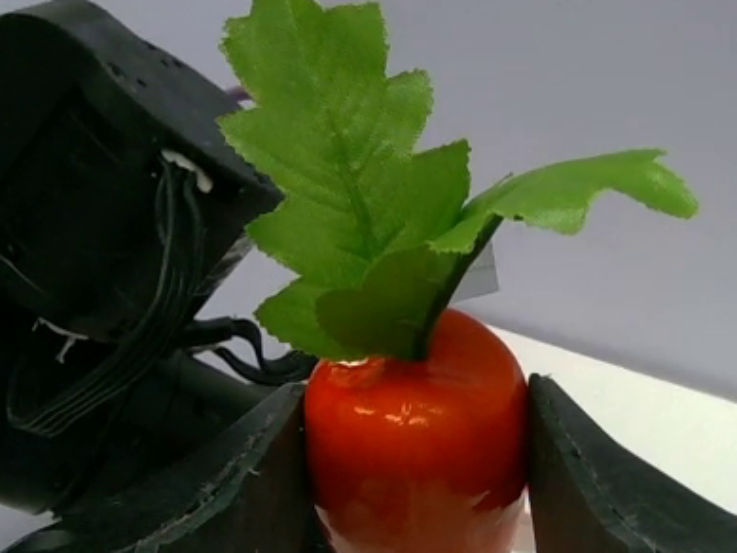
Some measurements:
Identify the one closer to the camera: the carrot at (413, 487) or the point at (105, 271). the carrot at (413, 487)
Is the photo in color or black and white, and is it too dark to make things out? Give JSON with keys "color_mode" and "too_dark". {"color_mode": "color", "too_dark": false}
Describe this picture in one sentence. A shiny orange-red fake vegetable with green leaves is held between two dark gripper fingers, with black robot parts and cables on the left and a pale wall behind.
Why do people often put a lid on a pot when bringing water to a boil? The lid traps heat, so the water boils sooner.
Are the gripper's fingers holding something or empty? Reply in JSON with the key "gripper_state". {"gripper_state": "holding something"}
